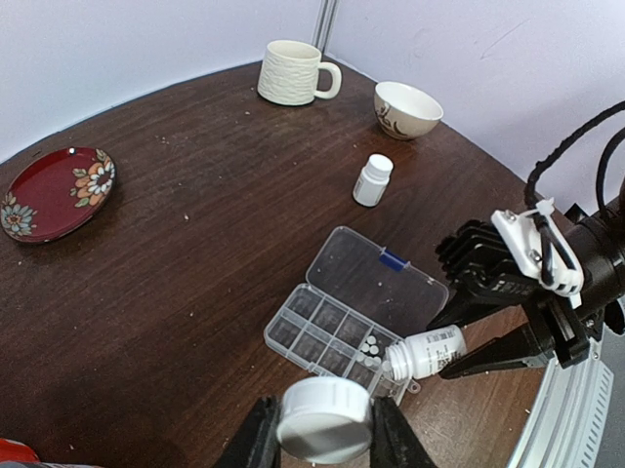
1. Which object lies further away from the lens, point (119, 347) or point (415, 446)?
point (119, 347)
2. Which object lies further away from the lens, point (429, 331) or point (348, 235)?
point (348, 235)
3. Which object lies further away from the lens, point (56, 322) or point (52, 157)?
point (52, 157)
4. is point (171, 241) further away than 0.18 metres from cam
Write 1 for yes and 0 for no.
1
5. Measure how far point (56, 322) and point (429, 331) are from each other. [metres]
0.323 metres
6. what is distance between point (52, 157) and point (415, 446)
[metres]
0.476 metres
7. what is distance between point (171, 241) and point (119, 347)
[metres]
0.119 metres
